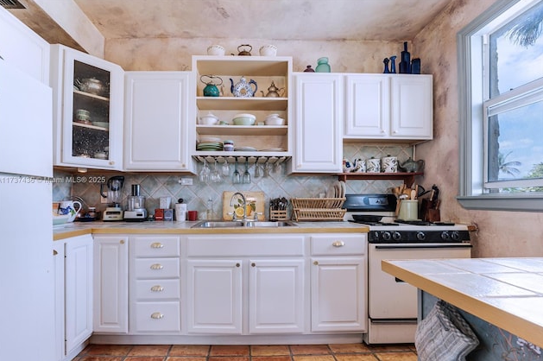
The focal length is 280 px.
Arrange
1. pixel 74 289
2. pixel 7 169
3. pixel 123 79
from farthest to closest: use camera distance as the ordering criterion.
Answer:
1. pixel 123 79
2. pixel 74 289
3. pixel 7 169

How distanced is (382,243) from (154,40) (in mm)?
2733

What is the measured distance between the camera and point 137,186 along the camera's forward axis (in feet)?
8.16

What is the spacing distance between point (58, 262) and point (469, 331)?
2008 millimetres

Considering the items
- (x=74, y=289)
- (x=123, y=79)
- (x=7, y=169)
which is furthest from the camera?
(x=123, y=79)

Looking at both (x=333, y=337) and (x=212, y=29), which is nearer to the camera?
(x=333, y=337)

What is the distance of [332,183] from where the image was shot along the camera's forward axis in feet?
8.69

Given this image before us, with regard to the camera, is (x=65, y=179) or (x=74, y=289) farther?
(x=65, y=179)

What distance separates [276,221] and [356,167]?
0.90m

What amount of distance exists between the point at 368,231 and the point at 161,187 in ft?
6.15

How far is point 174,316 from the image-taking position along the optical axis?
6.34ft

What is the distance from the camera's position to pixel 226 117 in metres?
2.67

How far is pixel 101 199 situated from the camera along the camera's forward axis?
255cm

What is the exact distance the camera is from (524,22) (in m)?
1.75

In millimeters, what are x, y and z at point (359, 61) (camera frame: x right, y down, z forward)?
(871, -1175, 2732)

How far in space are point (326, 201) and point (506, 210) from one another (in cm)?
121

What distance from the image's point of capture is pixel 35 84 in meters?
1.25

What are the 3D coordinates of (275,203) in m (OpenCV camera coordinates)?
(0.04, 0.21, 2.56)

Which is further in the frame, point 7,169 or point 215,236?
point 215,236

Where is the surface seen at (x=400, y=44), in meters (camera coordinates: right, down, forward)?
(1.29, -1.36, 2.76)

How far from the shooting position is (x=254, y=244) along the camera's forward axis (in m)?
1.96

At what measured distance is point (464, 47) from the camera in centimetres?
209

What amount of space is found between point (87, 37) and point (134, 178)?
126cm
